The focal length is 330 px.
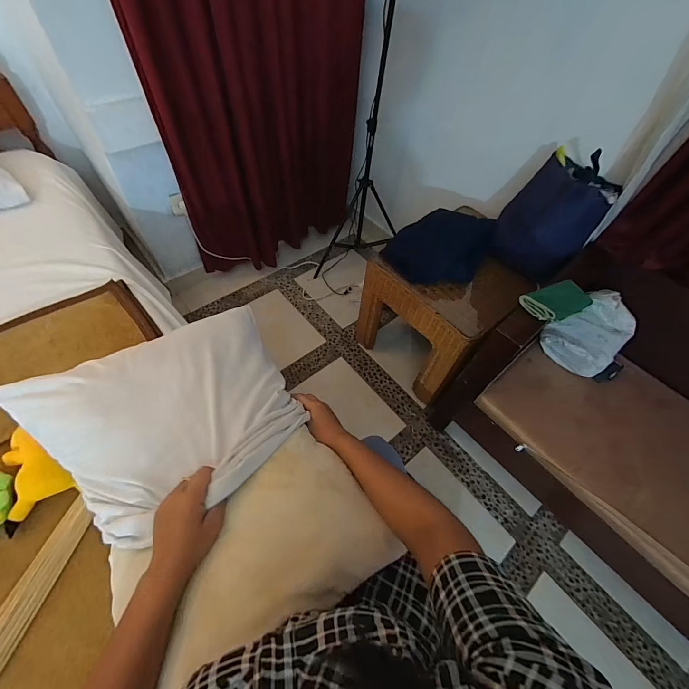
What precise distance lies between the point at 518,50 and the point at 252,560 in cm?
162.4

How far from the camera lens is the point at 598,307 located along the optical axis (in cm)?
97.2

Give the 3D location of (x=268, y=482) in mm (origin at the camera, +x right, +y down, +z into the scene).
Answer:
(-106, 191, 451)

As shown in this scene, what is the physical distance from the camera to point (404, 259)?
114.9cm

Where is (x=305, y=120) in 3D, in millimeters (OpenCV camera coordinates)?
(-162, -939, 1363)

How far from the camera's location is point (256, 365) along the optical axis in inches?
24.40

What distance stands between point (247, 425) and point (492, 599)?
37.1cm

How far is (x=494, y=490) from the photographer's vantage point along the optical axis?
1139mm

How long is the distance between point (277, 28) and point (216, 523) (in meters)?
1.440

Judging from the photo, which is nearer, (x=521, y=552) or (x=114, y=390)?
(x=114, y=390)

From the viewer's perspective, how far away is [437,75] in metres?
1.268

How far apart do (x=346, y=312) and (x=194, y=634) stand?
4.807 ft

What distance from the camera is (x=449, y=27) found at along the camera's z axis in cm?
117.2

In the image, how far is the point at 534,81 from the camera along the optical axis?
1.126m

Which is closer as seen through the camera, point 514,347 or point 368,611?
point 368,611

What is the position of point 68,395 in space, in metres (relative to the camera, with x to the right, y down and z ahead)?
(-0.446, 0.082, 0.526)

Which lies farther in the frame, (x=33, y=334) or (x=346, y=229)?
(x=346, y=229)

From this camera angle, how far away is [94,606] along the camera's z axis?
0.511 meters

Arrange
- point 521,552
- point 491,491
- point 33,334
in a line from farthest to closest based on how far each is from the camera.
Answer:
point 491,491
point 521,552
point 33,334

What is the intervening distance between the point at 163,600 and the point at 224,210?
134.9 cm

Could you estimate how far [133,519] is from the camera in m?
0.438

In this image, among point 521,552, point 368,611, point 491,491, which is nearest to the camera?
point 368,611

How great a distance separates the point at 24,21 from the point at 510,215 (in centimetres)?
175.6
